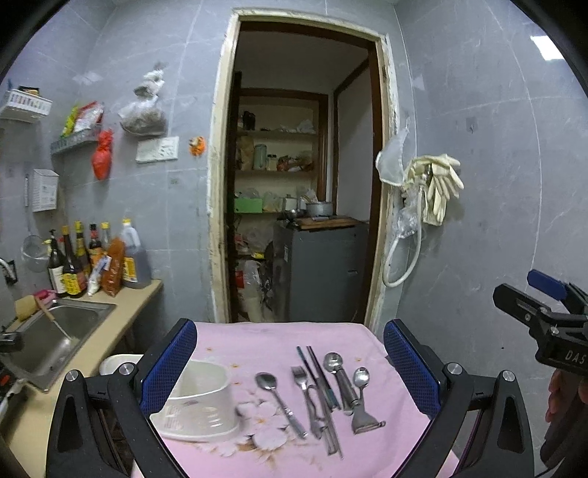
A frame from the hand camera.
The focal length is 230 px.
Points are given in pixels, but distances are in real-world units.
Could you work out the distance between the point at <223, 387> and the point at <366, 299>? A rough figure will do.
Answer: 95 cm.
What is the distance between the camera and the point at <250, 286>? A rough figure will do.
Answer: 176 cm.
Looking at this photo, what's the depth of the point at <422, 337>? A rough figure will do.
Answer: 80 cm.
From where this photo was taken, how far away is the point at <223, 387>? A rough figure will do.
Answer: 22 cm.
Compute the depth of the point at <121, 279> in camera coordinates. A rough figure will do.
Answer: 67 cm.
Compute the depth of the point at <354, 388> in camera coordinates. A rough figure will do.
Answer: 36 cm.
Check: the point at <219, 178> nearer than 120 cm to camera? (yes/no)
Answer: Yes.
